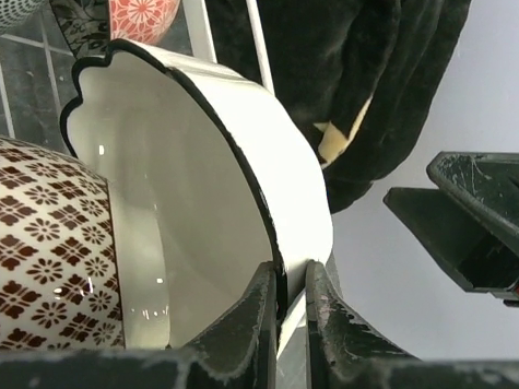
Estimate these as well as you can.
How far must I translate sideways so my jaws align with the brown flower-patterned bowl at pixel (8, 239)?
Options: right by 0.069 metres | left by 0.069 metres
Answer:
left by 0.069 metres
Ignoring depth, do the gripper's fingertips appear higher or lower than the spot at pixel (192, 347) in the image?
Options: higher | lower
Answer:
higher
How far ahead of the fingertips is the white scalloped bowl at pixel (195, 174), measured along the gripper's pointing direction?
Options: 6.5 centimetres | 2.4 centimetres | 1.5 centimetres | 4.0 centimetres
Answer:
4.0 centimetres
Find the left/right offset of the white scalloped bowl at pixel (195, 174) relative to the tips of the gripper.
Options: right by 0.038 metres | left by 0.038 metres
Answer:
left by 0.038 metres
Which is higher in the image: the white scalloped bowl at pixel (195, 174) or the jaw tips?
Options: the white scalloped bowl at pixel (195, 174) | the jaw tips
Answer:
the white scalloped bowl at pixel (195, 174)
